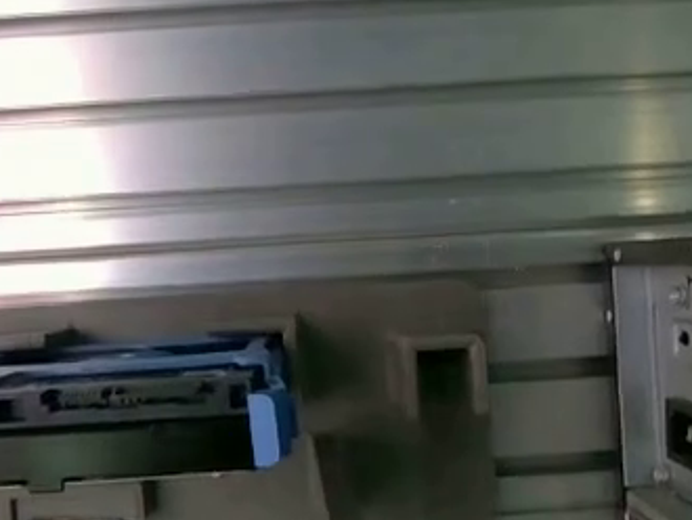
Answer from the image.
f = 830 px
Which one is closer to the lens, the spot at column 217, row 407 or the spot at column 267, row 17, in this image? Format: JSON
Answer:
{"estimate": "spot at column 217, row 407"}
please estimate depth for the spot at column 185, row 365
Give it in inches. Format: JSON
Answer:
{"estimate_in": 8.7}
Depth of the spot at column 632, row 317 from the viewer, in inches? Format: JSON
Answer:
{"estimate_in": 13.8}
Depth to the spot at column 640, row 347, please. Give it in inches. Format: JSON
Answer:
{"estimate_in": 13.7}
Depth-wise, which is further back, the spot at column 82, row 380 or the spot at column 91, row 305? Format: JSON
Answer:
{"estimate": "spot at column 91, row 305"}
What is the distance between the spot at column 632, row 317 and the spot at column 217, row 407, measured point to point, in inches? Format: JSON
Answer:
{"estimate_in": 8.4}
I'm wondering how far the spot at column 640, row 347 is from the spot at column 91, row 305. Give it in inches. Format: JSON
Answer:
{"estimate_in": 8.9}
